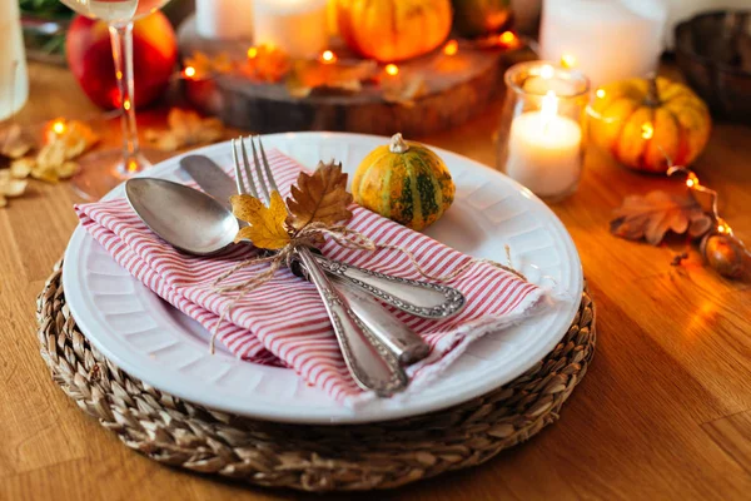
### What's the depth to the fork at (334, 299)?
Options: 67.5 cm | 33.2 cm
67.5 cm

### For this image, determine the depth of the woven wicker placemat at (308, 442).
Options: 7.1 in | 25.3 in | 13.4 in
25.3 in

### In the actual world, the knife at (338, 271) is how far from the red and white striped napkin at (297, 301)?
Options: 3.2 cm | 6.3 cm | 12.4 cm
3.2 cm

